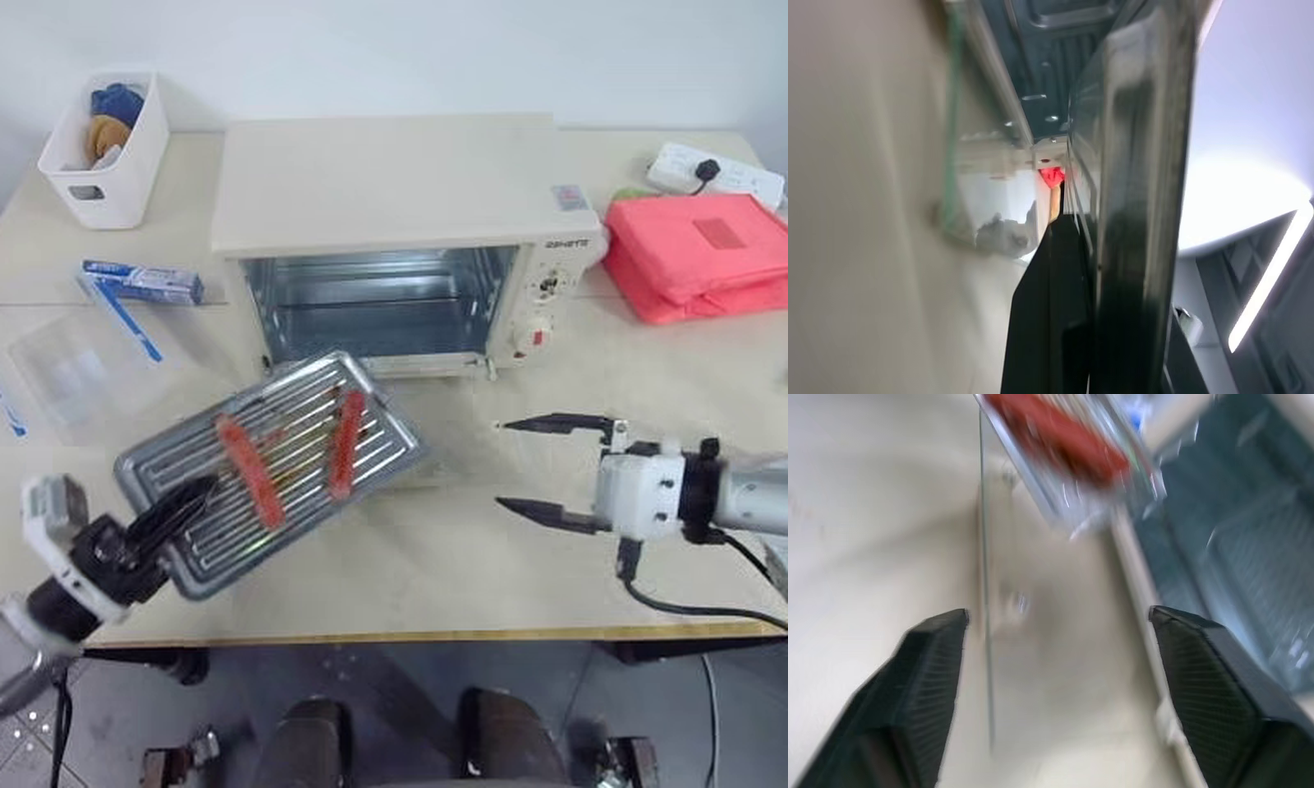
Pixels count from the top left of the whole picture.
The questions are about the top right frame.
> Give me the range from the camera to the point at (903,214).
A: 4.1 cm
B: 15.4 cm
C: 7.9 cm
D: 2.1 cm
B
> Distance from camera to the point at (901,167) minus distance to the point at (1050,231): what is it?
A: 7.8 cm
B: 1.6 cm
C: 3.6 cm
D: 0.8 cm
A
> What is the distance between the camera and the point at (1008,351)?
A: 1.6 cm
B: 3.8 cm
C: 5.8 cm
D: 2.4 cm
C
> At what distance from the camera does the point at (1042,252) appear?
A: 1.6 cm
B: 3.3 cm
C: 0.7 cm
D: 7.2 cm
D
